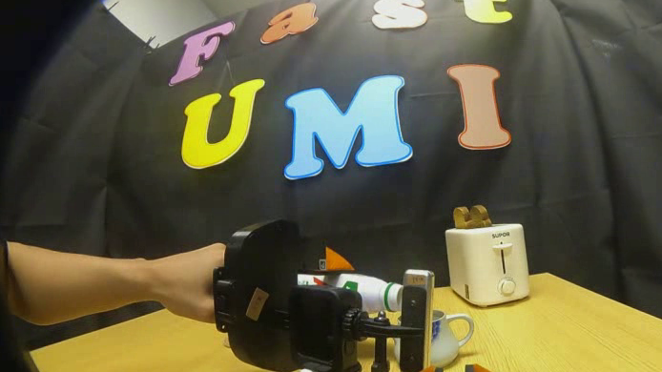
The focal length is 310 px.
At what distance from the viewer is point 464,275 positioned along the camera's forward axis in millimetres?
513

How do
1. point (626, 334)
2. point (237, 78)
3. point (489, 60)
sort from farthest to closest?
point (237, 78)
point (489, 60)
point (626, 334)

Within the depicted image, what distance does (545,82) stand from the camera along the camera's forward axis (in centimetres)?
72.6

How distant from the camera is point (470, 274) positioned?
48.5 centimetres

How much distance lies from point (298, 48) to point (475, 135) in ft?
2.367

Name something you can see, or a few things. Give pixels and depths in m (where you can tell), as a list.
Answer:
- teapot [443, 336]: 0.262 m
- toaster [487, 262]: 0.465 m
- bottle [352, 285]

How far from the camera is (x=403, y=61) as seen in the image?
88.6cm

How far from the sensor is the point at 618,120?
490 millimetres

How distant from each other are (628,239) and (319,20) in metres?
1.298

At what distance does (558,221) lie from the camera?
0.623 m

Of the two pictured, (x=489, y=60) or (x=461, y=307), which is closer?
(x=461, y=307)

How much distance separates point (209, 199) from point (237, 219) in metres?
0.137

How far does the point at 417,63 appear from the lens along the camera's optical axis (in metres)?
0.872

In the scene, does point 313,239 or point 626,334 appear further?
point 313,239

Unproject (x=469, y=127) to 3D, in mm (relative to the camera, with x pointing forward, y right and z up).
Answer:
(775, 370, 198)

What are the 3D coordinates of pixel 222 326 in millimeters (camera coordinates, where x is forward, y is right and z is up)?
(183, -84, -101)

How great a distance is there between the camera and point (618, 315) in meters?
0.236

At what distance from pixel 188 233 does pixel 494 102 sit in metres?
1.037
